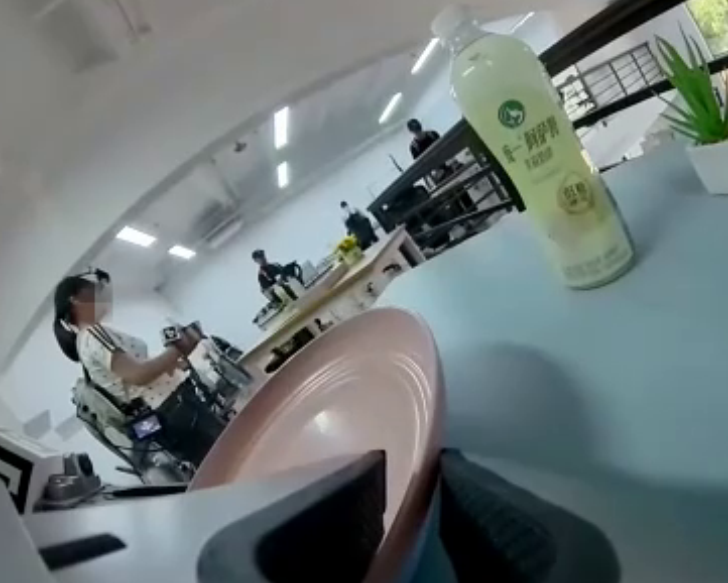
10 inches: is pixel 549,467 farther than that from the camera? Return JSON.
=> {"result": false}
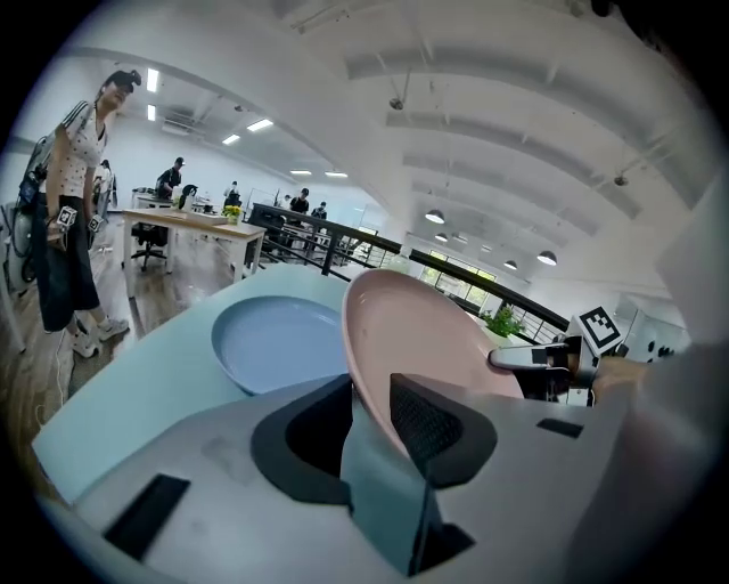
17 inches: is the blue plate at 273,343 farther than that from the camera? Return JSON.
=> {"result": false}
